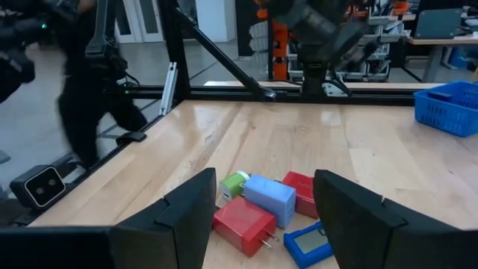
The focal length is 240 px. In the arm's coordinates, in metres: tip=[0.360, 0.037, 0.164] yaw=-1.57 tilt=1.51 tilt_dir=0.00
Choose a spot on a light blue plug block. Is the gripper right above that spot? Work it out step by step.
Light blue plug block: at (267, 193)
Going straight down, the gripper lands: below the picture
Error right in the picture ~ 0.014 m
Error up in the picture ~ 0.131 m
Picture right, in the arm's axes = (cos(yaw), sin(yaw)) = (cos(-1.57), sin(-1.57)) = (0.001, -1.000)
Picture up, in the arm's axes = (-sin(yaw), cos(yaw)) = (1.000, 0.001)
Move = error right * picture right + error up * picture up = 0.014 * (0.001, -1.000) + 0.131 * (1.000, 0.001) = (0.131, -0.014) m
New position = tip + move = (0.360, 0.037) + (0.131, -0.014) = (0.491, 0.023) m
Distance to move = sqrt(0.131**2 + (-0.014)**2) = 0.132 m
Lined up (within 0.02 m)? 0.132 >= 0.02, so no
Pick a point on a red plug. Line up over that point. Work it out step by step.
Red plug: at (243, 223)
Going straight down, the gripper lands: below the picture
Error right in the picture ~ -0.015 m
Error up in the picture ~ 0.107 m
Picture right, in the arm's axes = (cos(yaw), sin(yaw)) = (cos(-1.57), sin(-1.57)) = (0.001, -1.000)
Picture up, in the arm's axes = (-sin(yaw), cos(yaw)) = (1.000, 0.001)
Move = error right * picture right + error up * picture up = -0.015 * (0.001, -1.000) + 0.107 * (1.000, 0.001) = (0.107, 0.015) m
New position = tip + move = (0.360, 0.037) + (0.107, 0.015) = (0.467, 0.052) m
Distance to move = sqrt(0.107**2 + 0.015**2) = 0.108 m
Lined up to begin with (within 0.02 m)? 0.108 >= 0.02, so no
